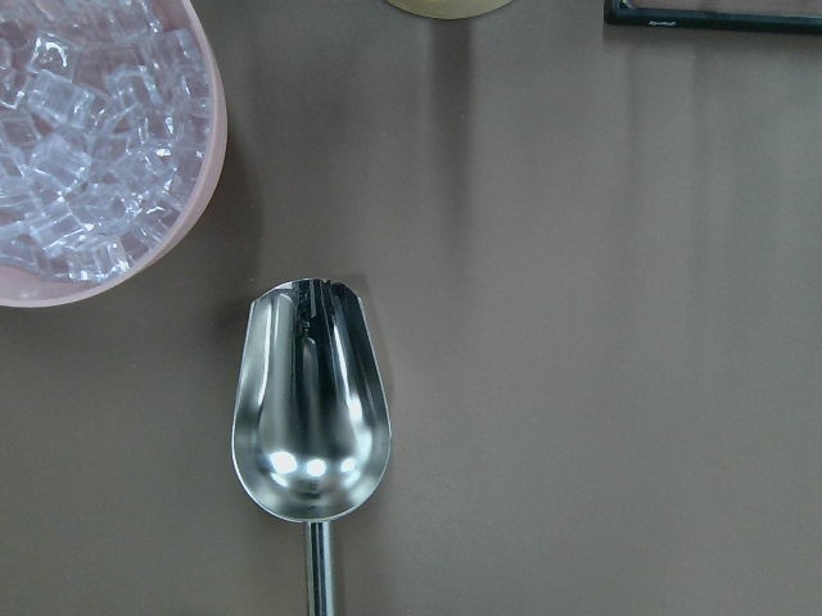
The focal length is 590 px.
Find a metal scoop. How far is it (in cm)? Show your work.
Pixel: (312, 429)
Edges: (233, 447), (389, 447)
Apparent size = 389 - 233 = 156 px
Real size ≈ 9.6 cm
Depth = focal length × real size / apparent size = 590 × 9.6 / 156 = 36.3 cm
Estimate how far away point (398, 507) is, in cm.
40.5
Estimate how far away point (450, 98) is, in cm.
37.9
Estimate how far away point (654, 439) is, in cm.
39.7
